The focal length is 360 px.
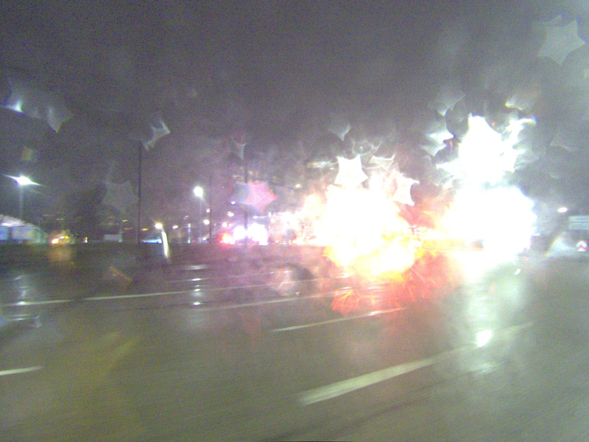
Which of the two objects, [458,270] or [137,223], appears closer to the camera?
[458,270]

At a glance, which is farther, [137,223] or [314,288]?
[137,223]

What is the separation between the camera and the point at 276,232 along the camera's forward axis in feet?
180

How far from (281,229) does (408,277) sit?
143ft

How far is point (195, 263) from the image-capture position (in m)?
15.1

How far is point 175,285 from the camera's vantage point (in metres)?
9.51

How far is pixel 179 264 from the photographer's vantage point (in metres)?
14.0

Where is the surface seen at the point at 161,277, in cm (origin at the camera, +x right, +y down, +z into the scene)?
(-390, 162, 1093)

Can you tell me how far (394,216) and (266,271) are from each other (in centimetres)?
5061

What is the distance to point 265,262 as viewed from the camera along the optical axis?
15288 mm

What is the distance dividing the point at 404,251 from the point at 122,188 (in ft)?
191

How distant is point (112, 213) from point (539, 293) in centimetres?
7358

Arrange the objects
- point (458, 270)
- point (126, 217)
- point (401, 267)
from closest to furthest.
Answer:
point (458, 270) < point (401, 267) < point (126, 217)

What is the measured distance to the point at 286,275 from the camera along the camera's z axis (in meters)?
11.4

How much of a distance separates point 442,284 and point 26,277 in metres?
12.0

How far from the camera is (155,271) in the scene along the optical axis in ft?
40.3

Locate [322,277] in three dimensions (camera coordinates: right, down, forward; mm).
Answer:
(875, 1665, 11012)

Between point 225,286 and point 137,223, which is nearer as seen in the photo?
point 225,286

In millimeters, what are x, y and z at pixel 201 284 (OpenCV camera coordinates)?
(-2424, 1599, 9609)

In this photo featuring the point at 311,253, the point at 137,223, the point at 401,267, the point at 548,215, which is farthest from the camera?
the point at 137,223

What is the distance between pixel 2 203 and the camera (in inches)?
2884

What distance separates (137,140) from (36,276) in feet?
72.1

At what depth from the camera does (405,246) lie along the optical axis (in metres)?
31.4
